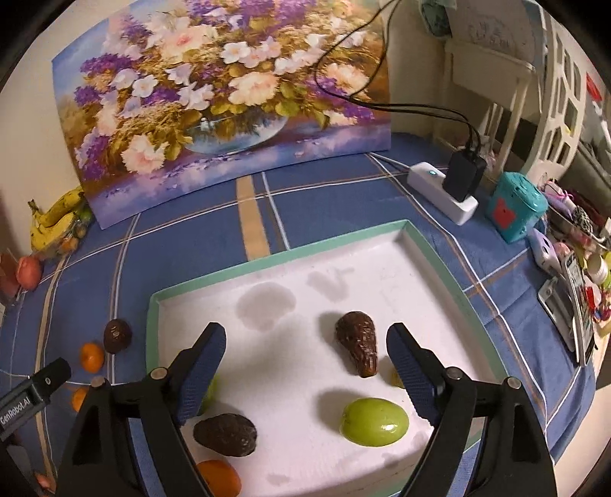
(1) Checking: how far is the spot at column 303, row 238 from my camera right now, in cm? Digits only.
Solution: 26
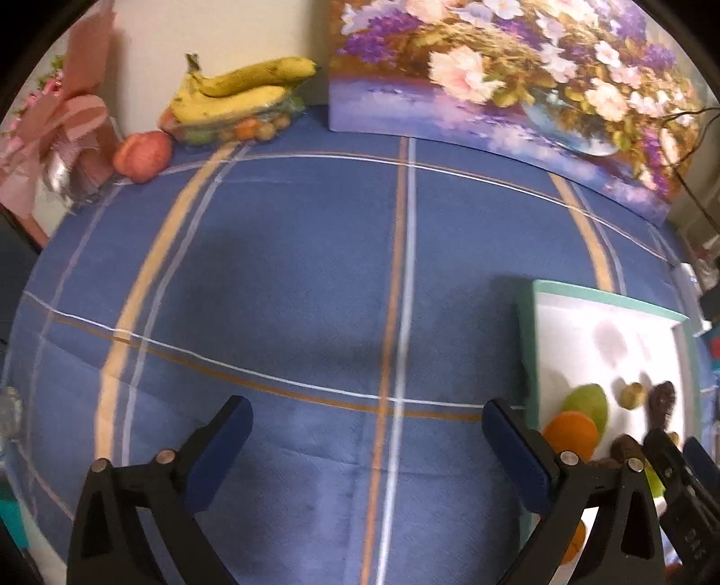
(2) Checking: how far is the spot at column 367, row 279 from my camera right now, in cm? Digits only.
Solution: 19
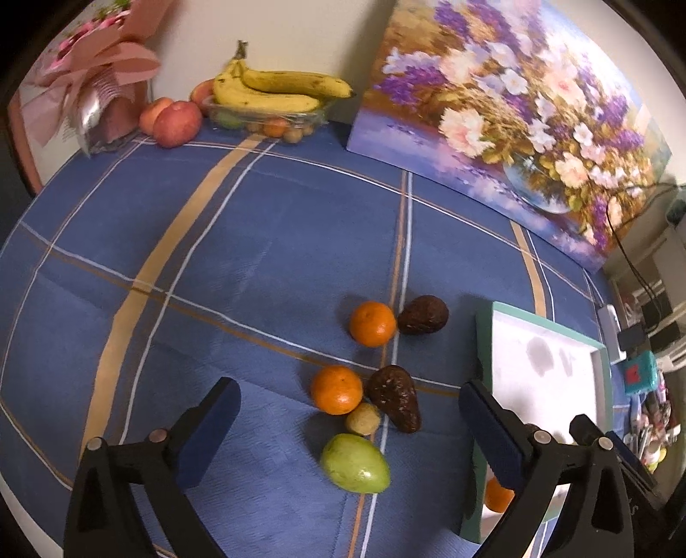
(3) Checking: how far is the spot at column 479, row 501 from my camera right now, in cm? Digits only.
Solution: 14
